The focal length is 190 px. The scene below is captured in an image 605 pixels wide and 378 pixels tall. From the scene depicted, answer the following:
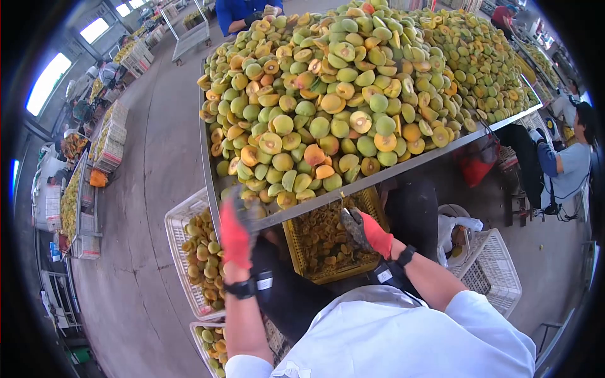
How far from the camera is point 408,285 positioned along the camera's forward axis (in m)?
0.342

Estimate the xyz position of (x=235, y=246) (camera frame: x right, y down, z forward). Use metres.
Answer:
(-0.140, 0.093, 0.341)

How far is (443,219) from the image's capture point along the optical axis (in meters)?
0.569

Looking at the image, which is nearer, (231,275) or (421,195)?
(231,275)

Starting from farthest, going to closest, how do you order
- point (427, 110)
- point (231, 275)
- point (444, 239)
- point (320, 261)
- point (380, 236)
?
point (320, 261) > point (444, 239) > point (427, 110) > point (380, 236) > point (231, 275)

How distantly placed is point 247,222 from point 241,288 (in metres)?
0.128

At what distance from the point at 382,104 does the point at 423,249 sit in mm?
382

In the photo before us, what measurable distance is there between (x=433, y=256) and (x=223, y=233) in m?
0.512

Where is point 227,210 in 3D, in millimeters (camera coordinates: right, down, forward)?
(-168, 27, 375)

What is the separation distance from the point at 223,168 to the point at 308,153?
303mm

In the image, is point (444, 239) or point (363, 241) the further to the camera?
point (444, 239)

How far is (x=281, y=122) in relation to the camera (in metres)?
0.477

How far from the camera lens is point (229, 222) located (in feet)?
1.194

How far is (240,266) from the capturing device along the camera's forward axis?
1.098ft

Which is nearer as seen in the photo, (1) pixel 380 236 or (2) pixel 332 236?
(1) pixel 380 236

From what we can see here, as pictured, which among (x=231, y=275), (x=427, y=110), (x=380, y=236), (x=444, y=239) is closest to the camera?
(x=231, y=275)

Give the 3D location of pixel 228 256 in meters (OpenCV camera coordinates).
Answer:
(-0.154, 0.115, 0.338)

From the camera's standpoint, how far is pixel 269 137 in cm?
48.5

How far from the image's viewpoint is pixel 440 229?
57.0 centimetres

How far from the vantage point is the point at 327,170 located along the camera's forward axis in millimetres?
501

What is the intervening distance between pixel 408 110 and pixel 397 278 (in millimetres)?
437

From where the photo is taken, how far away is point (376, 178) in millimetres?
483

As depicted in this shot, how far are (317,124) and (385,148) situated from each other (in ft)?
0.626
